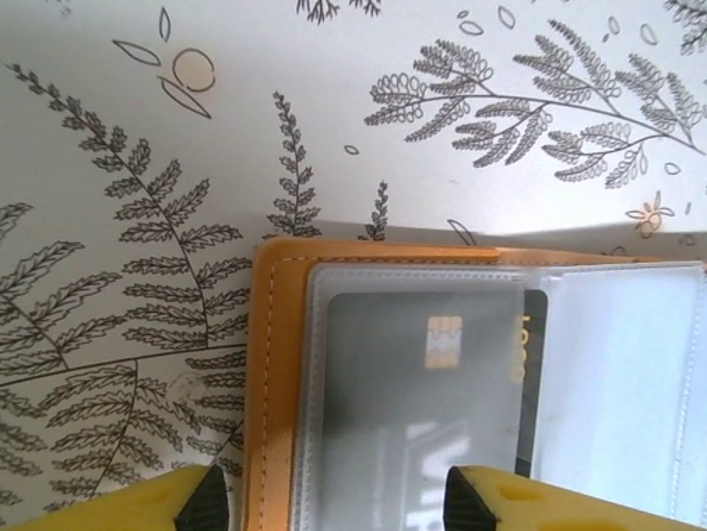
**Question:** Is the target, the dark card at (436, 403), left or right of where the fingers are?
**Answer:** Right

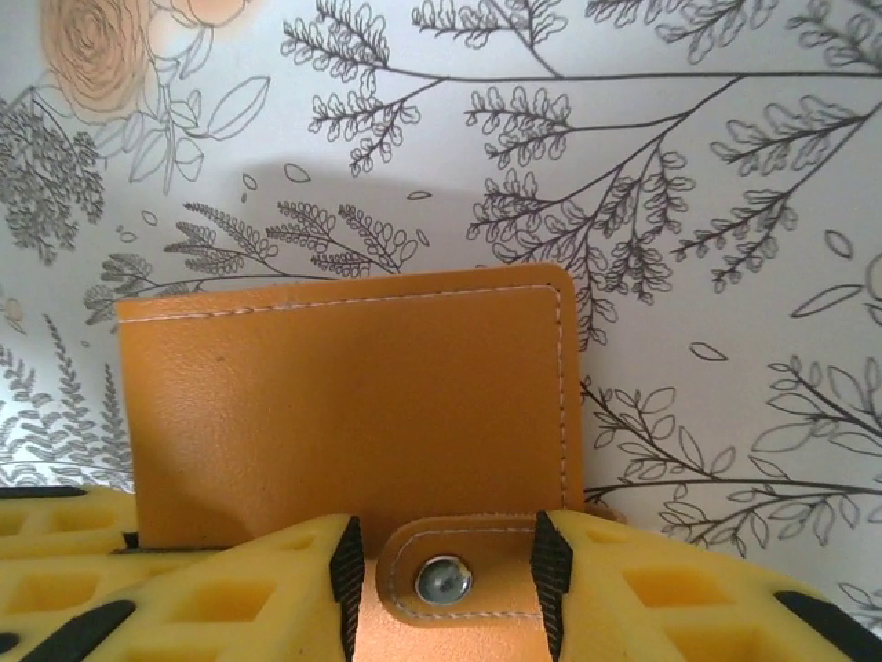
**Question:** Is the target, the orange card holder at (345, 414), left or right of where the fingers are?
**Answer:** Left

